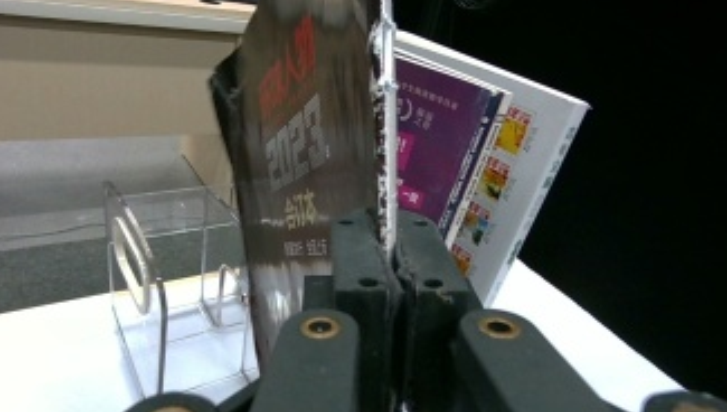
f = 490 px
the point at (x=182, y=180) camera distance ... 2.0 m
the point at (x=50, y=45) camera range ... 1.2 m
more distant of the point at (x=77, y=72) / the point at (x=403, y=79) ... The point at (x=77, y=72)
